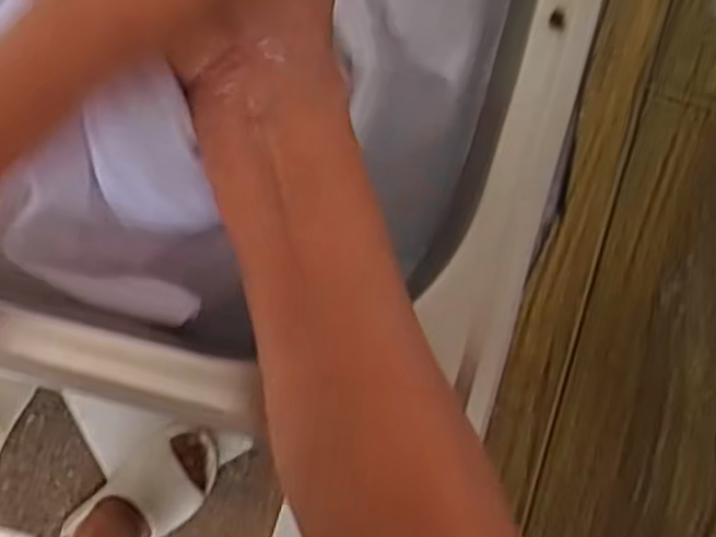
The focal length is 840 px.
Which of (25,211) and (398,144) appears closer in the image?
(25,211)

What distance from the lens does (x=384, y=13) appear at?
39.3cm

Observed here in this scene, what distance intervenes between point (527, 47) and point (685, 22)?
75 mm

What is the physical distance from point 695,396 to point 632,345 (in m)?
0.040

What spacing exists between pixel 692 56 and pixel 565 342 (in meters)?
0.142

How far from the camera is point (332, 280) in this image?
1.015ft

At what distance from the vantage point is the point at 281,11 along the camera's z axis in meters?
0.295

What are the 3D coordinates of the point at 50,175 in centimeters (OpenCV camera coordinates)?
(-12.9, -3.9, 34.3)

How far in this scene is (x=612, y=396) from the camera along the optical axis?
0.388 metres

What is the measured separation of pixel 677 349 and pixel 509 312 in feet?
0.281

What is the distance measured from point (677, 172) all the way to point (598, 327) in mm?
80

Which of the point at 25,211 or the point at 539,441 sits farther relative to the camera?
the point at 539,441

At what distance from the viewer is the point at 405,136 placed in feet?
1.309

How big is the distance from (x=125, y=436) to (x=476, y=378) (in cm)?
86.8

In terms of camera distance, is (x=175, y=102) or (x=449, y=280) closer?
(x=175, y=102)

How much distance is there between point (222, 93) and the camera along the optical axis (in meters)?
0.308

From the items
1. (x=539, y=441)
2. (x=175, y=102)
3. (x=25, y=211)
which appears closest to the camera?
(x=175, y=102)

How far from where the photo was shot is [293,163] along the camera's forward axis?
309 mm

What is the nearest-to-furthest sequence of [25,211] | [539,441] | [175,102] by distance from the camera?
[175,102] < [25,211] < [539,441]

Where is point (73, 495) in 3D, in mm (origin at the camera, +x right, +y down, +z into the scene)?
(-387, 308, 1112)

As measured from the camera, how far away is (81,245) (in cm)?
36.0

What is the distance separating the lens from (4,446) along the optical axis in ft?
3.529

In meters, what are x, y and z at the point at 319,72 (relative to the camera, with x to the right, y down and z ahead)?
(-0.015, -0.072, 0.310)
